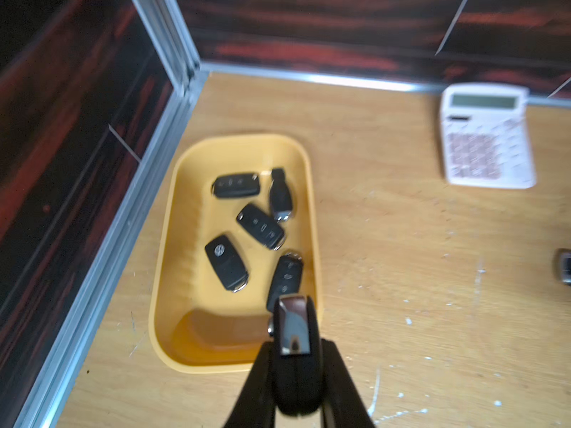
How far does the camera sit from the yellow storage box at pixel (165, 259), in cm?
Around 26.6 centimeters.

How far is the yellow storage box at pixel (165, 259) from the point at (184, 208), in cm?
I'd say 6.5 centimeters.

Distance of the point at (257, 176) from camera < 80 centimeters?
yes

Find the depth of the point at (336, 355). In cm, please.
The point at (336, 355) sits about 7.6 centimeters away.

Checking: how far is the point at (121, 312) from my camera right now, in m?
0.303 meters from the camera.

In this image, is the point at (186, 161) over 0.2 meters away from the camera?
yes

